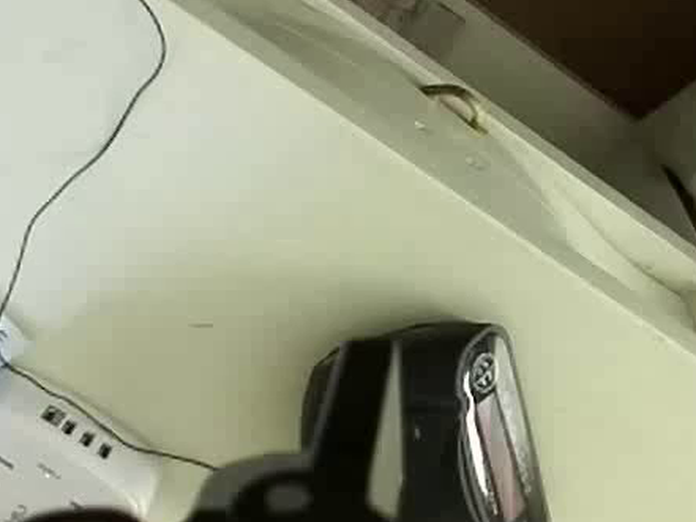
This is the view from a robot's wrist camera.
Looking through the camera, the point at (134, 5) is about 51.6cm away.
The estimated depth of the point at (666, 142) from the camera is 97.5cm.
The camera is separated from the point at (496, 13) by 116.7cm.
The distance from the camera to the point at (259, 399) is 58.3cm.
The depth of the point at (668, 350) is 55.1cm.
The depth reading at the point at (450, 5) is 107.0cm.
